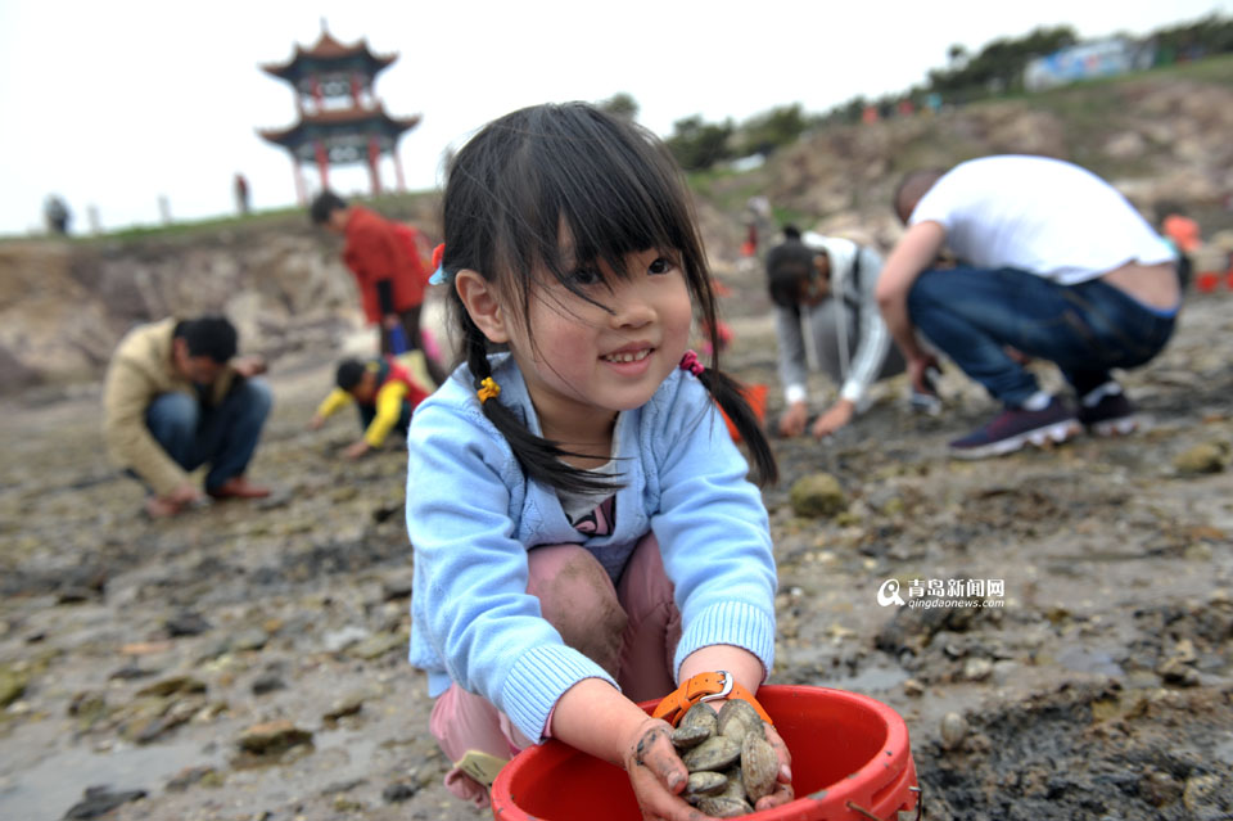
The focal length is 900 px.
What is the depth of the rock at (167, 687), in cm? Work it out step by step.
Endpoints: (136, 694), (207, 686)
Actual size ≈ 17.3 cm
Apparent size = √((207 - 136)² + (694 - 686)²) = 71 px
Depth = focal length × actual size / apparent size = 900 × 17.3 / 71 = 219.3 cm
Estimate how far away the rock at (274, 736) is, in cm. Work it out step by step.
Endpoints: (237, 745), (311, 731)
Actual size ≈ 15.4 cm
Apparent size = √((311 - 237)² + (745 - 731)²) = 75 px
Depth = focal length × actual size / apparent size = 900 × 15.4 / 75 = 184.8 cm
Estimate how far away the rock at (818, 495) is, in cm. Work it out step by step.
Endpoints: (789, 495), (846, 495)
Actual size ≈ 17.5 cm
Apparent size = 846 - 789 = 57 px
Depth = focal length × actual size / apparent size = 900 × 17.5 / 57 = 276.3 cm
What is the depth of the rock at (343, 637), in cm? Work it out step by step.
Endpoints: (323, 645), (368, 631)
Actual size ≈ 12.6 cm
Apparent size = √((368 - 323)² + (645 - 631)²) = 47 px
Depth = focal length × actual size / apparent size = 900 × 12.6 / 47 = 241.3 cm
